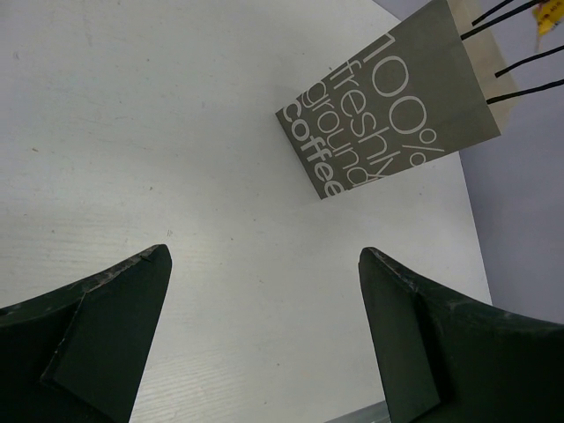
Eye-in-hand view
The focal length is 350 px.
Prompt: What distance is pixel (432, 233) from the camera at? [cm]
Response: 60.9 cm

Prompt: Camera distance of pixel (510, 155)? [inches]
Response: 28.4 in

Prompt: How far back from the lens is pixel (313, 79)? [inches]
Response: 20.1 in

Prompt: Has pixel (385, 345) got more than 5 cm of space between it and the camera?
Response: yes

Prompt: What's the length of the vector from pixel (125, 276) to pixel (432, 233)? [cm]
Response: 59.7 cm

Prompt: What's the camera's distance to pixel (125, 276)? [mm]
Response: 108 mm

